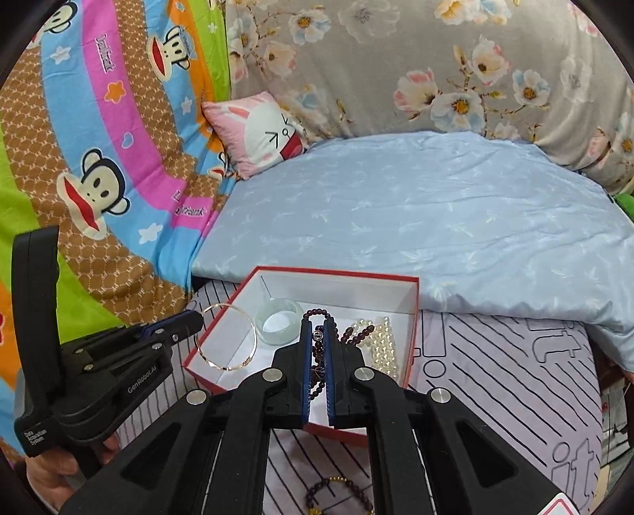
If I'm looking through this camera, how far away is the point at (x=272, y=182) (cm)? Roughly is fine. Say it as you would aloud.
Seventy-two centimetres.

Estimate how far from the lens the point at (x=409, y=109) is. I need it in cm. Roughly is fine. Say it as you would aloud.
Seventy-six centimetres.

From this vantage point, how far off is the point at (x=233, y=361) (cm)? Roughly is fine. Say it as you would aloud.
Thirty centimetres.

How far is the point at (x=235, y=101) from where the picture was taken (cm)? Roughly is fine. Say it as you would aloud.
Seventy-five centimetres.

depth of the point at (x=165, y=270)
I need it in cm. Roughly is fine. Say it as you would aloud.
Forty-five centimetres.

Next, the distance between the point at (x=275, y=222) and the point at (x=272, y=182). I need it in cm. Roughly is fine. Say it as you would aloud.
Twenty-eight centimetres.

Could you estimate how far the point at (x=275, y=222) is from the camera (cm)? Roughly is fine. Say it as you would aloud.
Fifty centimetres.

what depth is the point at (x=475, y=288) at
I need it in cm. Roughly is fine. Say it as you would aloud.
Twenty-seven centimetres.

